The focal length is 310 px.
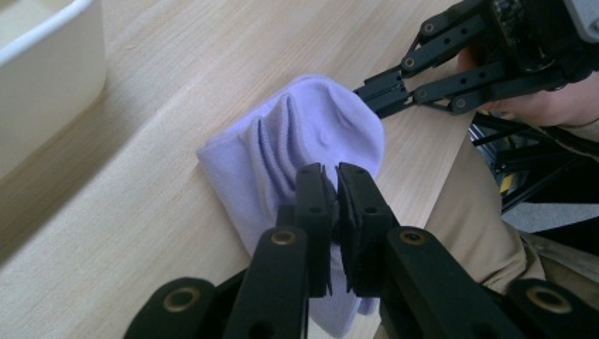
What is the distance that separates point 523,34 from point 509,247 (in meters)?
0.281

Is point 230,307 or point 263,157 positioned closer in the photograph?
point 230,307

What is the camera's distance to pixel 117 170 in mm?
147

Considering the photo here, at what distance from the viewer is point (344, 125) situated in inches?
7.41

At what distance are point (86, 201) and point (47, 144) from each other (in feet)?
0.099

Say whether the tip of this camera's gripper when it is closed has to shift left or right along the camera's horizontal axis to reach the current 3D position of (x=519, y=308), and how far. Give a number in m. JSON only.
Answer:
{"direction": "right", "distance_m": 0.030}

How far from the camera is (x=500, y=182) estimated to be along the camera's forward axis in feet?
4.286

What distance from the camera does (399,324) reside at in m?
0.067

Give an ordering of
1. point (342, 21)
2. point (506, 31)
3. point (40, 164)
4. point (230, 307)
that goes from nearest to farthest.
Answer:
point (230, 307) < point (40, 164) < point (506, 31) < point (342, 21)

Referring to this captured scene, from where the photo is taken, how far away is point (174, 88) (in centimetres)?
16.6

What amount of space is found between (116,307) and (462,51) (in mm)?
241

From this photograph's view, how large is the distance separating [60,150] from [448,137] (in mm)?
270

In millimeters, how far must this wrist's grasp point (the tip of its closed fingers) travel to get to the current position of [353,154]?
80

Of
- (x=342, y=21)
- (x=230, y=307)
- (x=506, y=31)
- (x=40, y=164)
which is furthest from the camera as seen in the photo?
(x=342, y=21)

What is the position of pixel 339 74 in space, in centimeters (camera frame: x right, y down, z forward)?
(2.9, -6.9, 22.1)

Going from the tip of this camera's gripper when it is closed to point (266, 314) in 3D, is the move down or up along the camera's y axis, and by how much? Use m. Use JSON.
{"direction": "down", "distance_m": 0.017}

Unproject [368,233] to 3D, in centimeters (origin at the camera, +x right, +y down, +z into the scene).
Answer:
(1.7, 1.6, 7.8)

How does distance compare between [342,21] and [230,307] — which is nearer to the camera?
[230,307]

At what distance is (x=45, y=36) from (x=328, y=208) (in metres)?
0.086

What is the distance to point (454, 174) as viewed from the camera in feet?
1.065

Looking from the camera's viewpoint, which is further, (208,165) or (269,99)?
(269,99)

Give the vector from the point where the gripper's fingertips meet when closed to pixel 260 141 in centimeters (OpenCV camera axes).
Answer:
(-2.9, -2.1, 4.1)

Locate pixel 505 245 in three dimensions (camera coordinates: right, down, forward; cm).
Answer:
(23.5, 8.6, 34.9)

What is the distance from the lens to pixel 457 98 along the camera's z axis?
0.178 metres

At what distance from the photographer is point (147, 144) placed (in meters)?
0.155

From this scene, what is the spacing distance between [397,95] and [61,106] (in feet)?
0.553

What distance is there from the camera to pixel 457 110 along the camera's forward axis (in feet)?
0.590
